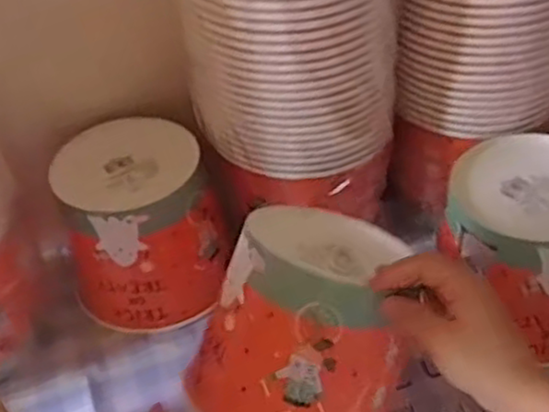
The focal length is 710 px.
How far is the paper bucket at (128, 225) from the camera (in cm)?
65.6
